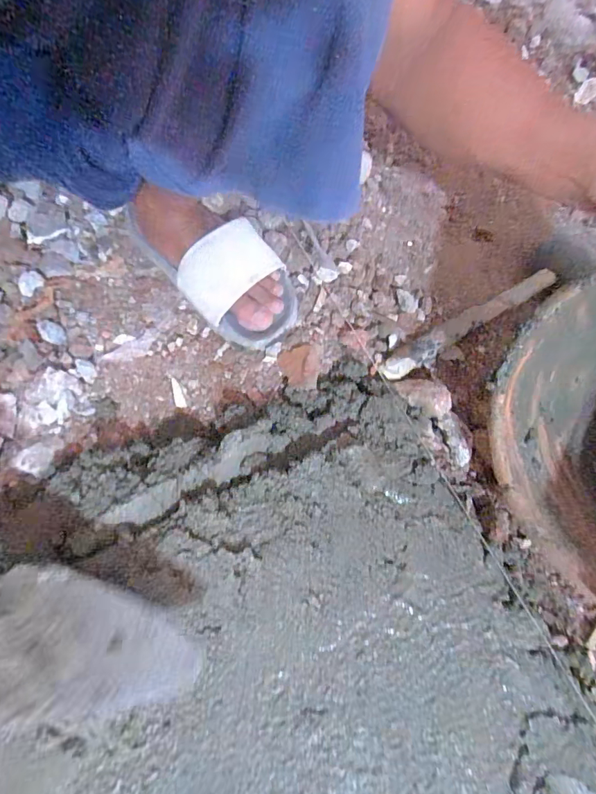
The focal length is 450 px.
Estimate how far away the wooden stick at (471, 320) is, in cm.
51.4
